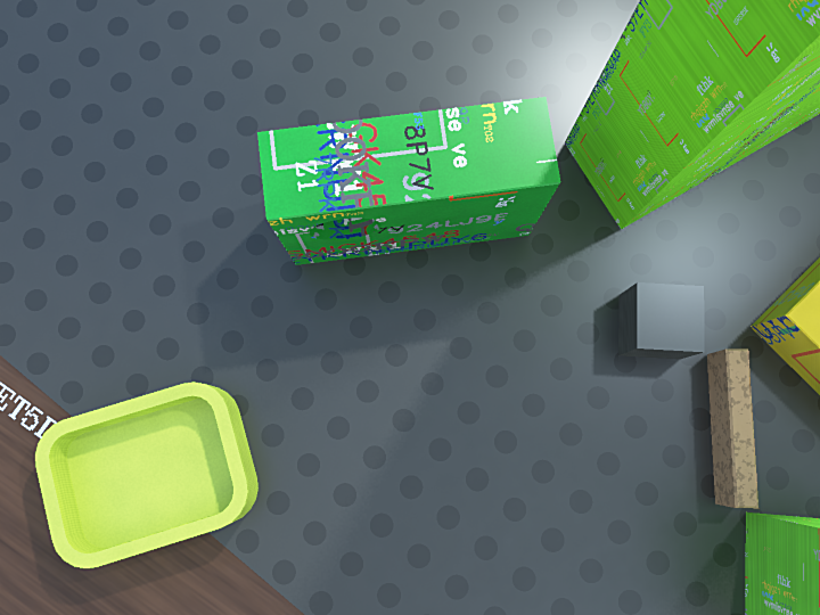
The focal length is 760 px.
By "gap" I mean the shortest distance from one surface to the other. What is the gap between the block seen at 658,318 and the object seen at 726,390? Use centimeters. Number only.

1.0

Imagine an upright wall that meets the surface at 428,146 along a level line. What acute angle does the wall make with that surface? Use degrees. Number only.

90

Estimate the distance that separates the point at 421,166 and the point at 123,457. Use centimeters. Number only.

16.0

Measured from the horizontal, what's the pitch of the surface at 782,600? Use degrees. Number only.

90

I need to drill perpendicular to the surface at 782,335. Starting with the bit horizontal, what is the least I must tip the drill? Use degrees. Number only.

0

